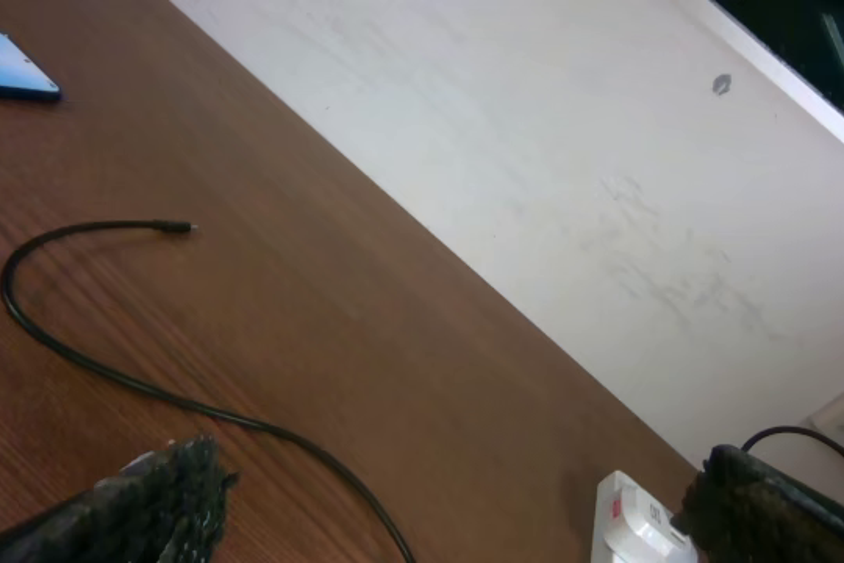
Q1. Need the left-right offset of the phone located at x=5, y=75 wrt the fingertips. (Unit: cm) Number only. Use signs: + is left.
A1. +32.4

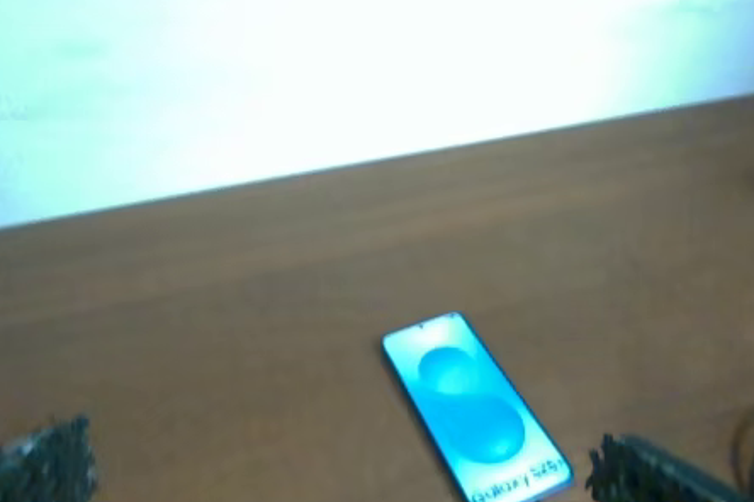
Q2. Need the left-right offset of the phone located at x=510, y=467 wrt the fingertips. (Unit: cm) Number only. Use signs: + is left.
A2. -10.3

